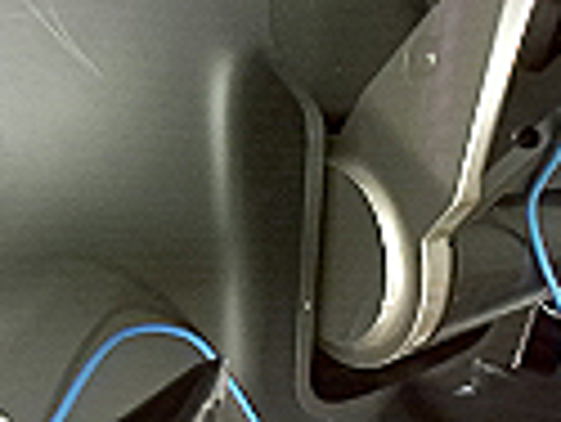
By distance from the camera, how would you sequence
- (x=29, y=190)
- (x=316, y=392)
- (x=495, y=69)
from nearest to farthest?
(x=495, y=69), (x=29, y=190), (x=316, y=392)

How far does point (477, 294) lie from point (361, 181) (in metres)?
0.081

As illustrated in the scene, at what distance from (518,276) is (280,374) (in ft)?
0.467

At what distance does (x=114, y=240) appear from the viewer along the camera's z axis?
0.638ft

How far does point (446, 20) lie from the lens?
0.513ft

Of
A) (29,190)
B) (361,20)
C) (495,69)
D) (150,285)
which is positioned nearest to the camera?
(495,69)

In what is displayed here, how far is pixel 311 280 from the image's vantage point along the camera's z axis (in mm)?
216

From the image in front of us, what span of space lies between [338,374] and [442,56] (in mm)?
208

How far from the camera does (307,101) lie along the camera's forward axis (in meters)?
0.202

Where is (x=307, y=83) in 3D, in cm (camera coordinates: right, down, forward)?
(1.8, -8.8, 28.0)

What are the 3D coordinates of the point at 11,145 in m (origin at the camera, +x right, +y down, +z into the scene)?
(-0.114, -0.028, 0.169)

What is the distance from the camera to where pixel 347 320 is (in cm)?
20.7

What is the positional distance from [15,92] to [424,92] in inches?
6.72

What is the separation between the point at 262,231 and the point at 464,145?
0.110 meters

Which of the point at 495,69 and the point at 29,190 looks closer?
the point at 495,69

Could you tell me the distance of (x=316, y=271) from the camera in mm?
217

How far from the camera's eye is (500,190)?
166mm

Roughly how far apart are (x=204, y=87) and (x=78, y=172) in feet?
0.250

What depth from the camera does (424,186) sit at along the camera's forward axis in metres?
0.171

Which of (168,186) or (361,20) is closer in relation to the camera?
(168,186)

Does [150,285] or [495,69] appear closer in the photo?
[495,69]

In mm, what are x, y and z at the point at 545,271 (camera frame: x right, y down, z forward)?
(149, 34, 226)

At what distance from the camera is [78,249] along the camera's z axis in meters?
0.186
